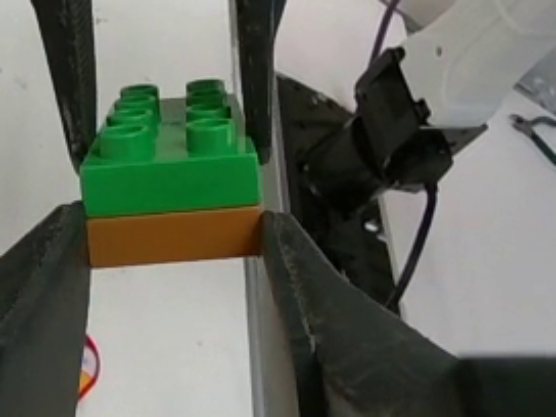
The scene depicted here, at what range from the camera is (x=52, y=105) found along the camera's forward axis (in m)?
0.511

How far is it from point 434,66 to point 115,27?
0.235m

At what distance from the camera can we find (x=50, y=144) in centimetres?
49.5

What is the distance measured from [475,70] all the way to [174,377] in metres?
0.263

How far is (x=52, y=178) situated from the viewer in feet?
1.589

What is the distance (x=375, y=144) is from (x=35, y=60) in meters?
0.245

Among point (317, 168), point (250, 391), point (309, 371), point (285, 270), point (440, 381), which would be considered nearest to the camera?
point (440, 381)

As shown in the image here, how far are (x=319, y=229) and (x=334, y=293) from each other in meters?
0.528

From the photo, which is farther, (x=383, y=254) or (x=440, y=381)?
(x=383, y=254)

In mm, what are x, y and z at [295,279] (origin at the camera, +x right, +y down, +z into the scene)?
(2, 9, 108)

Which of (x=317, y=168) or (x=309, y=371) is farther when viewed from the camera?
(x=317, y=168)

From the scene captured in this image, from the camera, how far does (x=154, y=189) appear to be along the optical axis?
142 mm

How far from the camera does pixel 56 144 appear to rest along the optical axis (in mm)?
499

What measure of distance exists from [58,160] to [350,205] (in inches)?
9.73

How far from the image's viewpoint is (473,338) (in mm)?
722

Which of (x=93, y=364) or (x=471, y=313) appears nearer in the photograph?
(x=93, y=364)

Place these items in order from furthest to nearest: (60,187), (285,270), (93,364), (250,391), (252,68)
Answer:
1. (250,391)
2. (60,187)
3. (93,364)
4. (252,68)
5. (285,270)

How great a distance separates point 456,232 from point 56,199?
435mm

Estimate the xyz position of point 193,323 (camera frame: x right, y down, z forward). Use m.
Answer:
(-0.054, 0.072, 0.512)

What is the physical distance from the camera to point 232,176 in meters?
0.143

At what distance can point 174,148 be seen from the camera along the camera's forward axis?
0.151 metres

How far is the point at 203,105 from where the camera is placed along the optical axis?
0.168 metres

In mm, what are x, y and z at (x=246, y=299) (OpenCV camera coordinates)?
(-23, 61, 555)
